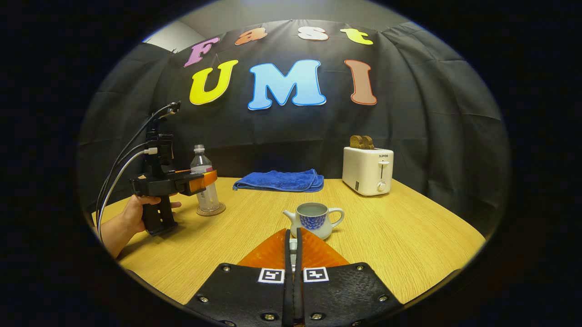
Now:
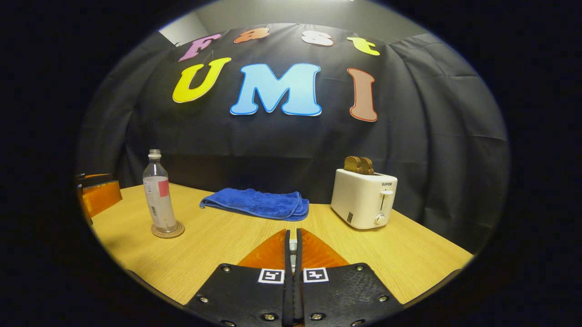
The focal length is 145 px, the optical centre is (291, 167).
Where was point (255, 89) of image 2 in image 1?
[267, 86]
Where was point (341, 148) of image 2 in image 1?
[347, 130]
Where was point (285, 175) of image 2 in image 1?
[302, 156]
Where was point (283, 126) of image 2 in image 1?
[296, 116]
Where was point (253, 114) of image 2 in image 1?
[268, 108]
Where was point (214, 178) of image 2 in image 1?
[241, 165]
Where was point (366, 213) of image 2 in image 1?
[369, 181]
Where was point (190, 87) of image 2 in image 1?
[205, 90]
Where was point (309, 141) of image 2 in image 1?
[319, 127]
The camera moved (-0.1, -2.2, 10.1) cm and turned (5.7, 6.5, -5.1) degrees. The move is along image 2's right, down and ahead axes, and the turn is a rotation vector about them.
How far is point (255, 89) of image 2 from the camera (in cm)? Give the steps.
In image 1: (267, 86)
Lens distortion: too large to triangulate
Depth by eye ~ 48.6 cm
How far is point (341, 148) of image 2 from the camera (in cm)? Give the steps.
In image 1: (347, 130)
Lens distortion: too large to triangulate
Depth by eye ~ 52.4 cm
